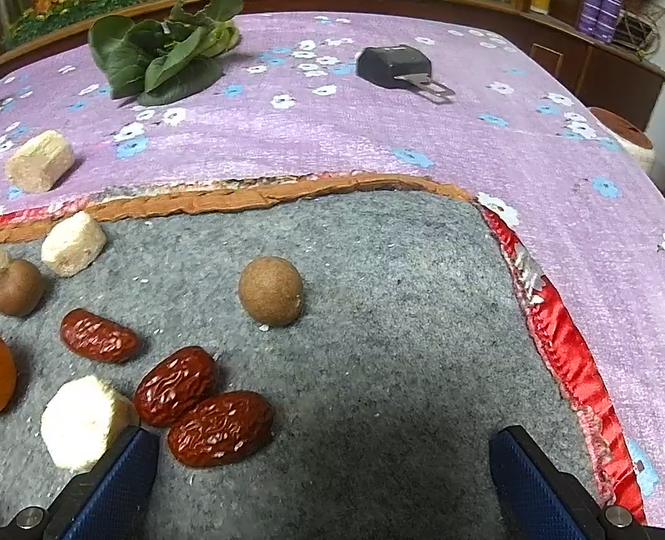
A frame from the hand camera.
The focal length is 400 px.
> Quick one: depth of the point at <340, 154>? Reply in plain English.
About 21.4 cm.
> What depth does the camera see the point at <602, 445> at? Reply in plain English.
Maybe 9.8 cm.
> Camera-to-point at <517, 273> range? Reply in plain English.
About 13.9 cm.
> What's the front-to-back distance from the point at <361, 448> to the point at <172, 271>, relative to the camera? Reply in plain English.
Roughly 4.4 cm farther from the camera.
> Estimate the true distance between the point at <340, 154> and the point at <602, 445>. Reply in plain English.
Estimated: 18.5 cm.
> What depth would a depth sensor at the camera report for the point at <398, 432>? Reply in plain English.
Approximately 10.8 cm.
